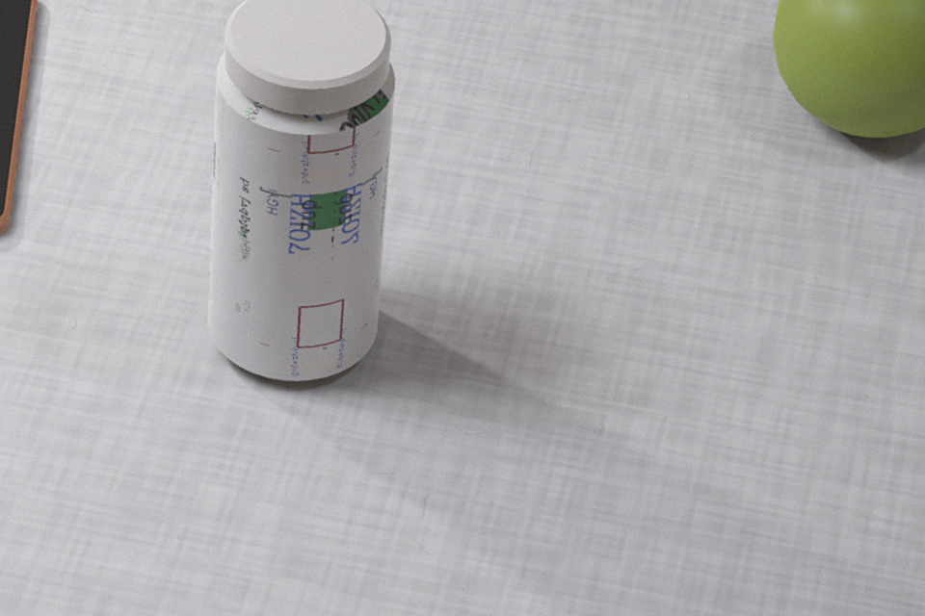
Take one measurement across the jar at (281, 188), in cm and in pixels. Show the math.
Real span ≈ 6.1 cm
Edge pixels: (213, 186), (386, 192)
Span in pixels = √((386 - 213)² + (192 - 186)²) = 173 px
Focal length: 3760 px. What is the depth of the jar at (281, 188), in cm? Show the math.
Distance = focal length × real span / span in pixels = 3760 × 6.1 / 173 = 132.6 cm
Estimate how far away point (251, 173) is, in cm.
129.3
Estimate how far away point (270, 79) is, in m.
1.27
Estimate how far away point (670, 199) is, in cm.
145.1
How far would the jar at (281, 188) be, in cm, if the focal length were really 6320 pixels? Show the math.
Distance = focal length × real span / span in pixels = 6320 × 6.1 / 173 = 222.8 cm
